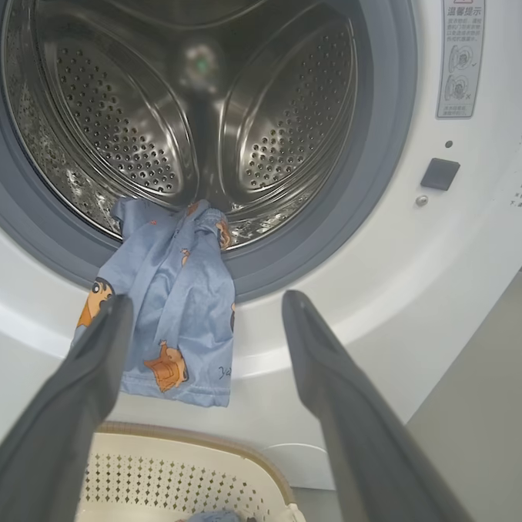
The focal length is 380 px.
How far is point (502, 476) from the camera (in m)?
0.534
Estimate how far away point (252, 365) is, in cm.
36.4
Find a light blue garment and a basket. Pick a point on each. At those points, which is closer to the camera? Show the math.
Light blue garment: at (165, 269), depth ~ 31.5 cm
Basket: at (165, 474), depth ~ 42.8 cm
Compare the depths: 31.5 < 42.8
Closer: light blue garment
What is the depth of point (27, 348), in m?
0.345
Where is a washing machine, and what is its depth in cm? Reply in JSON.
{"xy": [383, 107], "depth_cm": 24.9}
